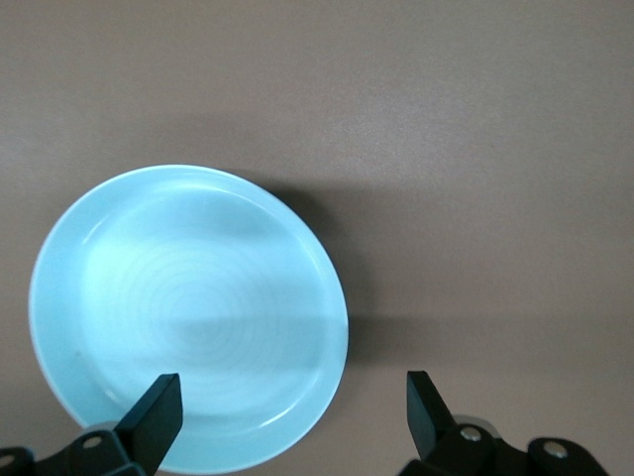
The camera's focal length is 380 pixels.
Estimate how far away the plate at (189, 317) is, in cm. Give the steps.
Physical span ≈ 19.1 cm
Opposite edges: (46, 240), (334, 394)
Span in the image = √((334 - 46)² + (394 - 240)²) = 327 px
Distance from the camera = focal length · physical span / span in the image = 380 · 19.1 / 327 = 22.2 cm
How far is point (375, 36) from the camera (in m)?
0.21
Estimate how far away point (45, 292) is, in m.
0.23
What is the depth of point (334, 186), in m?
0.22
